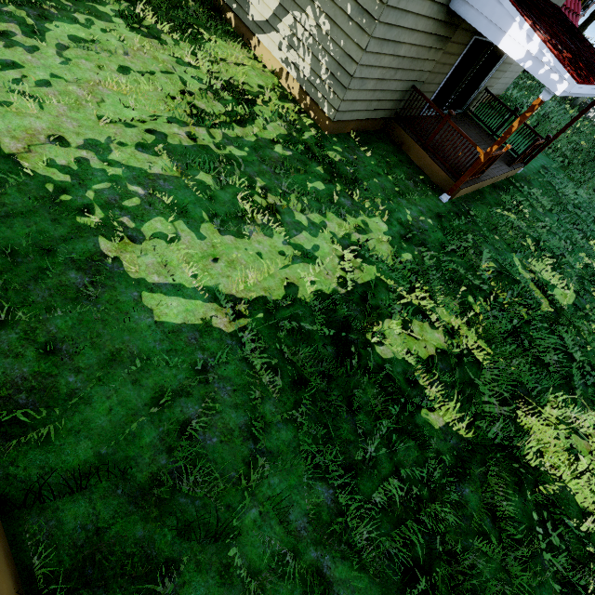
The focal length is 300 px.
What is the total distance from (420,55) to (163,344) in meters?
8.72

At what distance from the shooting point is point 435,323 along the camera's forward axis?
5613 mm

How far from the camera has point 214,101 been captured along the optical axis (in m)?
6.66

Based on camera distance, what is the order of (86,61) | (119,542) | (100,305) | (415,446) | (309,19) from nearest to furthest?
(119,542) → (100,305) → (415,446) → (86,61) → (309,19)

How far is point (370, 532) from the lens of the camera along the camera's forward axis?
11.4ft

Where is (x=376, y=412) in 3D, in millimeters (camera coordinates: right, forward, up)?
(1148, 4297, -1658)

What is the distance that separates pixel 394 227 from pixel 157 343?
5395 millimetres

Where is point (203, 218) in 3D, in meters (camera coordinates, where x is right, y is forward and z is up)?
(-1.57, 4.94, 1.32)

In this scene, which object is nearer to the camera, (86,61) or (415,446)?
(415,446)

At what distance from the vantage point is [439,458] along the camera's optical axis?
168 inches

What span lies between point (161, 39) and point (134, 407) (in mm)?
8486

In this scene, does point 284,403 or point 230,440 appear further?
point 284,403

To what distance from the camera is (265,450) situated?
11.6ft

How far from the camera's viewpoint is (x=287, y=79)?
795cm

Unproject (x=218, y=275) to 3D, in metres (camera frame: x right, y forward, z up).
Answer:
(-1.20, 4.50, 0.33)

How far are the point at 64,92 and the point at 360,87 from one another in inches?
235

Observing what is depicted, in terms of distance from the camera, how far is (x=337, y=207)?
6.32 m

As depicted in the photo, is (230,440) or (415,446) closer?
(230,440)

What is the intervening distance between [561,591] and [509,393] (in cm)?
258

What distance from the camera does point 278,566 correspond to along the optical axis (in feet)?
10.0

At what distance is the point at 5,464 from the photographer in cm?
273

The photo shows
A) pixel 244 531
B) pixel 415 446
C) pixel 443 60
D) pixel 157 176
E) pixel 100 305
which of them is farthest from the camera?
pixel 443 60

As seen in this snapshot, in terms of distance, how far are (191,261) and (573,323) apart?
8.97m
